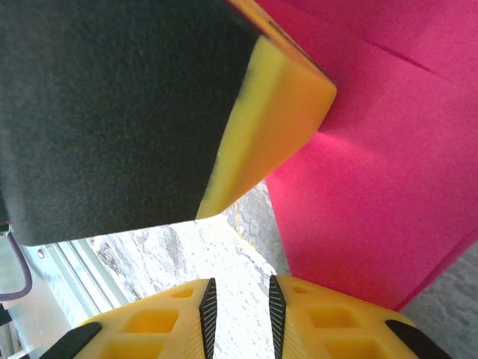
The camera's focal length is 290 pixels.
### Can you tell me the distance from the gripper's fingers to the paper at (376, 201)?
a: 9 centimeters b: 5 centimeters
b

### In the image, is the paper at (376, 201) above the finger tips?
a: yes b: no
a

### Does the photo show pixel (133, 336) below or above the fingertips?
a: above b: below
b

